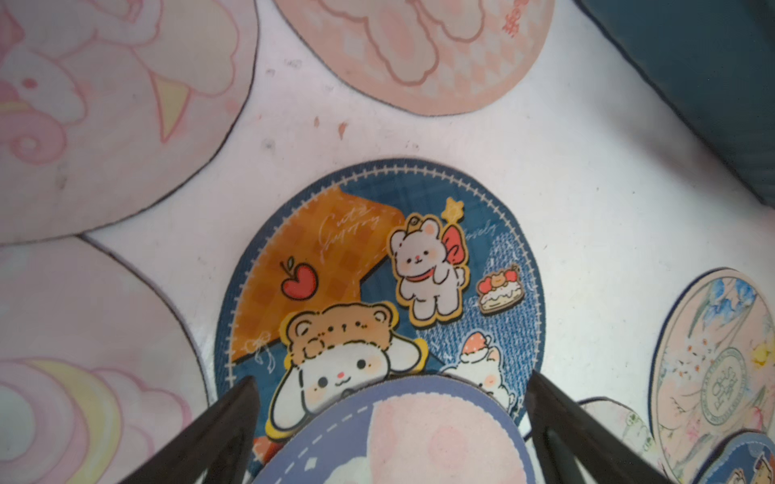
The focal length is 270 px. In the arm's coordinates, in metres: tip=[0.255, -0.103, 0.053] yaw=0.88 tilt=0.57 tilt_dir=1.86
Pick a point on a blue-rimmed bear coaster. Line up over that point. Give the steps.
Blue-rimmed bear coaster: at (386, 281)
Spot straight below the gripper: (359, 344)
Error right in the picture ≈ 0.015 m
Error up in the picture ≈ 0.029 m
Picture right, in the arm's axes = (cos(yaw), sin(yaw)) = (cos(0.88), sin(0.88)) = (0.637, 0.771)
Picture up, in the arm's axes = (-sin(yaw), cos(yaw)) = (-0.771, 0.637)
Move = error right × picture right + error up × picture up = 0.015 × (0.637, 0.771) + 0.029 × (-0.771, 0.637) = (-0.013, 0.030) m
Target = tip + move = (0.255, -0.103) + (-0.013, 0.030) = (0.242, -0.073) m
Length of the move = √((-0.013)² + 0.030²) = 0.033 m
Already lined up (within 0.02 m)? 0.033 ≥ 0.02, so no
